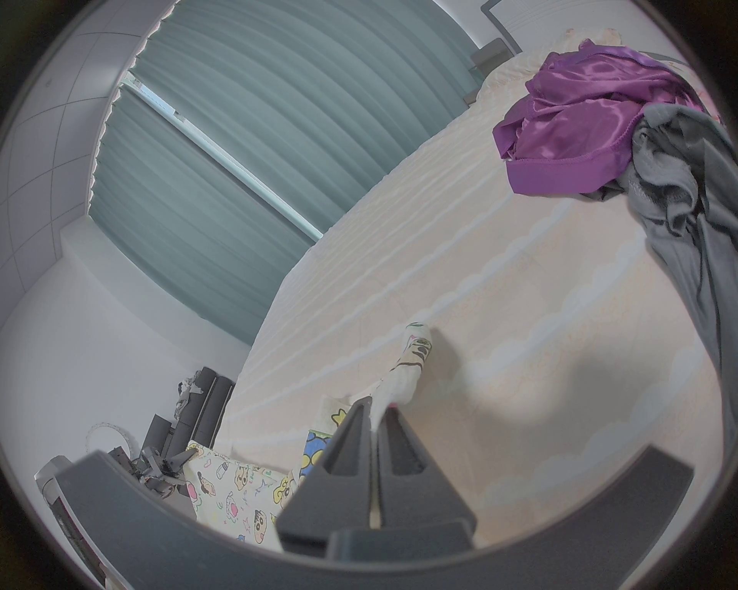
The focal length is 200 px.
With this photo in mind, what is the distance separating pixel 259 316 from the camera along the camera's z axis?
191.4cm

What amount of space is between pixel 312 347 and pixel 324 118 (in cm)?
132.6

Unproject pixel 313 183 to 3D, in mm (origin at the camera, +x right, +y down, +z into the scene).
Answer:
(-359, -736, 1174)

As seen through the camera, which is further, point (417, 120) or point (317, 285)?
point (417, 120)

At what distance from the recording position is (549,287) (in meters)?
0.11

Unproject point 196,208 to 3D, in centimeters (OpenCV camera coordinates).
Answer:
(-132.8, -67.0, 116.0)

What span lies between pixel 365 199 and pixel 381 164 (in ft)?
1.65

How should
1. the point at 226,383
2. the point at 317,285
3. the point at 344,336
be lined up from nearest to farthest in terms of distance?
the point at 344,336
the point at 317,285
the point at 226,383

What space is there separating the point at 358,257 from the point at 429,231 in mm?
185

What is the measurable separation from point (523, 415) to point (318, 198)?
1.42m

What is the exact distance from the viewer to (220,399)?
1.49 meters

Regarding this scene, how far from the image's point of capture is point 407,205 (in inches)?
16.13

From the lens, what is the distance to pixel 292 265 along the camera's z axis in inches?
61.39

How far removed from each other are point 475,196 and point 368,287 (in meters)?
0.20

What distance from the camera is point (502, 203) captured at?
19.2 cm

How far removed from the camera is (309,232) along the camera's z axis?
53.68 inches

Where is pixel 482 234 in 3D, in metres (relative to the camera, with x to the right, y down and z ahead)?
(0.122, -0.065, 0.191)

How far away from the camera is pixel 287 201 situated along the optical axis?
1.22 metres

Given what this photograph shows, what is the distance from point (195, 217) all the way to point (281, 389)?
1701 millimetres

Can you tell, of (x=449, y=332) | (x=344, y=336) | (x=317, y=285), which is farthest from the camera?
(x=317, y=285)

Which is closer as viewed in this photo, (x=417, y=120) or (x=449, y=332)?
(x=449, y=332)

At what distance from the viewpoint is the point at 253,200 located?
121.2cm

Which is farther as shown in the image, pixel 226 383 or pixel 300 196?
pixel 226 383
